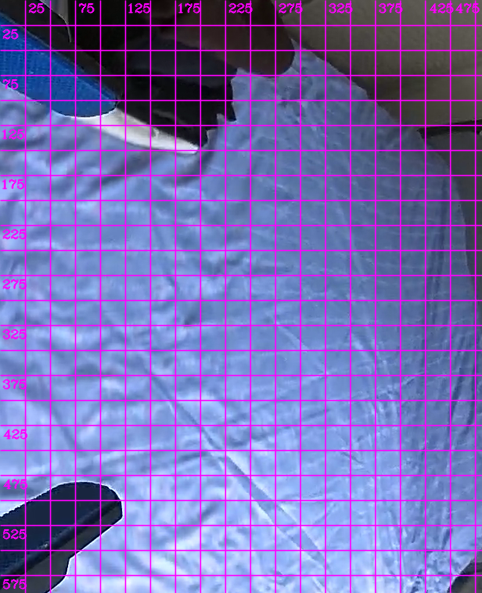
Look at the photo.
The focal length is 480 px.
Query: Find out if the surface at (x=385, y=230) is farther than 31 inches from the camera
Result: yes
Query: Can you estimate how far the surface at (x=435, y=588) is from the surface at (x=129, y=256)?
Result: around 52.4 inches
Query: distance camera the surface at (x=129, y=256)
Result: around 24.0 inches
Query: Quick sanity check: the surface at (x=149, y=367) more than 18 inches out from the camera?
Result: yes
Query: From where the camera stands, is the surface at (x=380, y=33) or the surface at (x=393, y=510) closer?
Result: the surface at (x=393, y=510)
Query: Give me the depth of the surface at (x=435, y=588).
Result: around 47.0 inches
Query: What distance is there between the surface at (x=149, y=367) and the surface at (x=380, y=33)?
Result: around 74.5 inches
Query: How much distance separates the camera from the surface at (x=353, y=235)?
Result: around 43.1 inches
